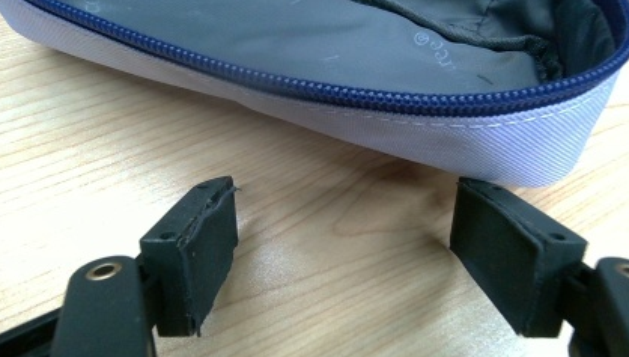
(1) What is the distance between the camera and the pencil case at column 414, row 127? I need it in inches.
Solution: 3.2 in
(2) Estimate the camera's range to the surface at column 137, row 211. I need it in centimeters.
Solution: 11.0 cm
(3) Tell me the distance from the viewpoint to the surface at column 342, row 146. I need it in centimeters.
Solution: 12.8 cm
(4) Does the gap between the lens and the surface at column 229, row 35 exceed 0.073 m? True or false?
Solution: true
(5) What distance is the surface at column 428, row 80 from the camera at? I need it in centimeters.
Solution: 14.0 cm
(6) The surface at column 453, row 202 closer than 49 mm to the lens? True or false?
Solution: false
